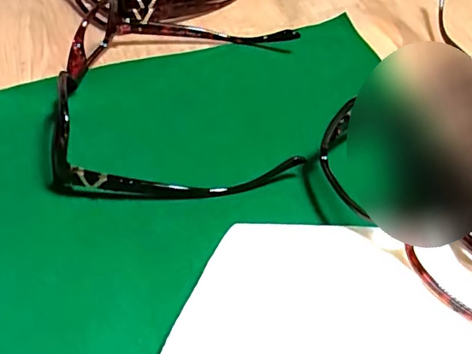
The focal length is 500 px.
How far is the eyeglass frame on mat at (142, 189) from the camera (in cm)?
32.2
